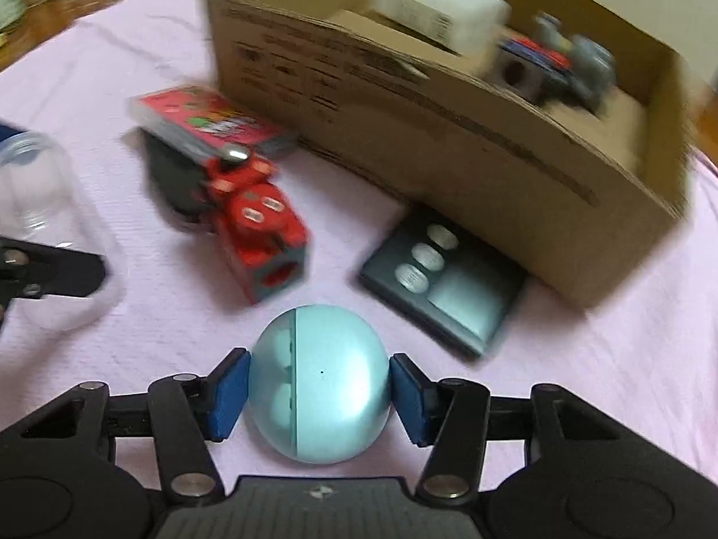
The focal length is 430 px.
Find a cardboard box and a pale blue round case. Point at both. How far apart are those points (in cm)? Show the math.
Cardboard box: pixel (576, 195), depth ~ 13.7 cm
Pale blue round case: pixel (321, 364), depth ~ 12.4 cm
Difference in the image plane ~ 10.9 cm
Depth difference = 13.7 - 12.4 = 1.3 cm
Distance = sqrt(difference in the image plane**2 + depth difference**2) = sqrt(10.9**2 + 1.3**2) = 11.0 cm
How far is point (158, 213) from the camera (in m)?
0.201
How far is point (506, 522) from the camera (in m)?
0.046
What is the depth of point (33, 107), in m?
0.250
